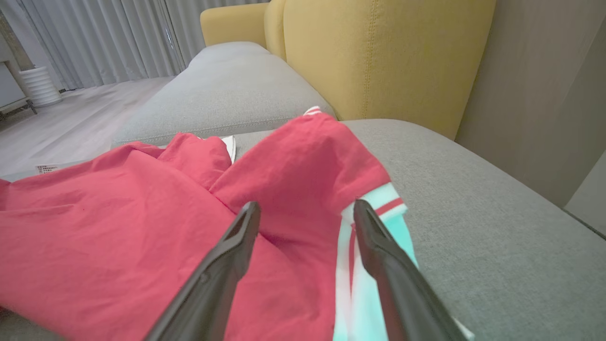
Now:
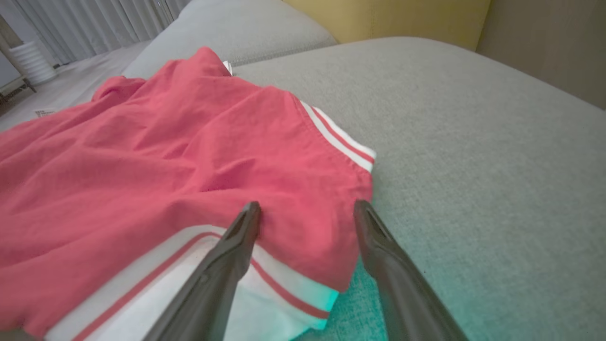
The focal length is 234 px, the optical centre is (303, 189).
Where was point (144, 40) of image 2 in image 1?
[152, 76]
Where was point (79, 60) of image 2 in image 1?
[86, 87]
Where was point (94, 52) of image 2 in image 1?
[102, 82]
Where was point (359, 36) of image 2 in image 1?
[353, 110]
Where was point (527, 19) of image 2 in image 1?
[504, 109]
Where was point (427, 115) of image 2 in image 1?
[412, 223]
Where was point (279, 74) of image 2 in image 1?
hidden
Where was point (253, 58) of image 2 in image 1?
[256, 121]
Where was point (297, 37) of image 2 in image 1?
[297, 106]
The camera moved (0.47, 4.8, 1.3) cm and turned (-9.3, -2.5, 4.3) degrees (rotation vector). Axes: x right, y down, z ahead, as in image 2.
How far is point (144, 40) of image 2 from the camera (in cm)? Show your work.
In image 1: (152, 76)
Lens distortion: small
Without the rotation = (152, 76) rotated by (9.3, 2.5, -4.3) degrees = (143, 42)
Shift in y = 42 - 40 = 2 px, too small to triangulate
Depth by eye ≈ 284.0 cm
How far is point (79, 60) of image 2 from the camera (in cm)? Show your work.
In image 1: (86, 87)
Lens distortion: too large to triangulate
Depth by eye ≈ 277.7 cm
